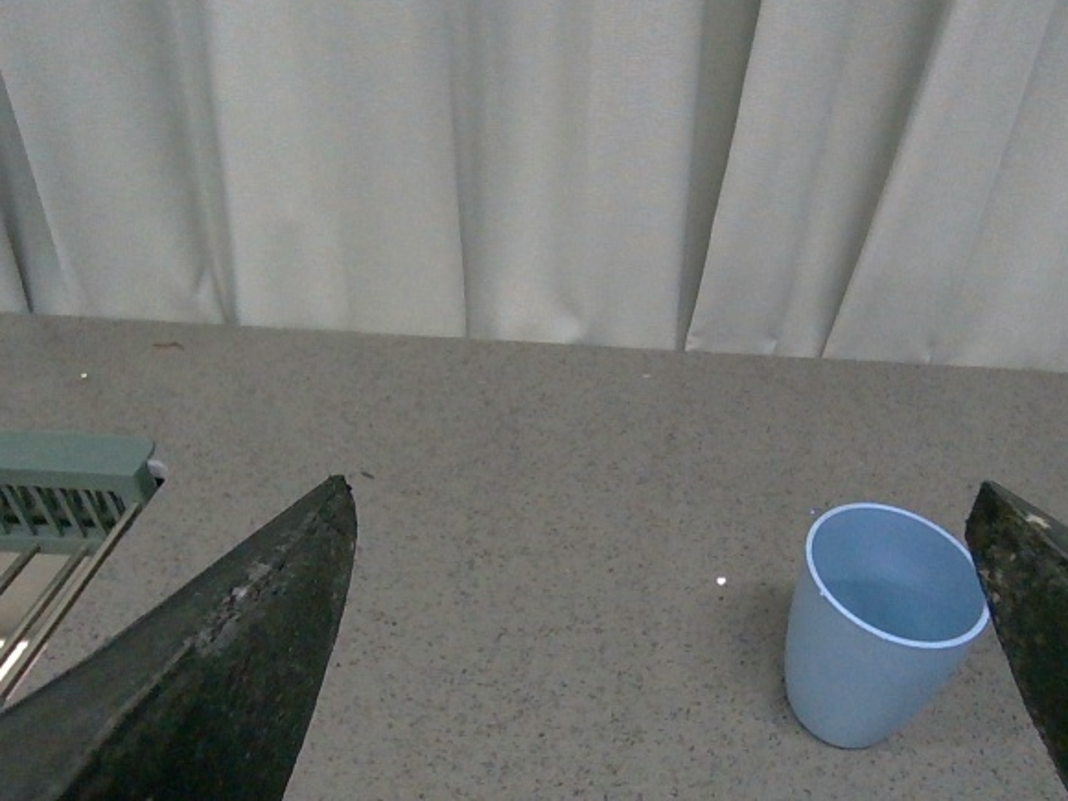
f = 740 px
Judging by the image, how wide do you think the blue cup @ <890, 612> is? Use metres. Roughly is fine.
0.07
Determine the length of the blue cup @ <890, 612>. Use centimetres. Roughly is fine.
12
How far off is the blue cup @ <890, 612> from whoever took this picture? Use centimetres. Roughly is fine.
38
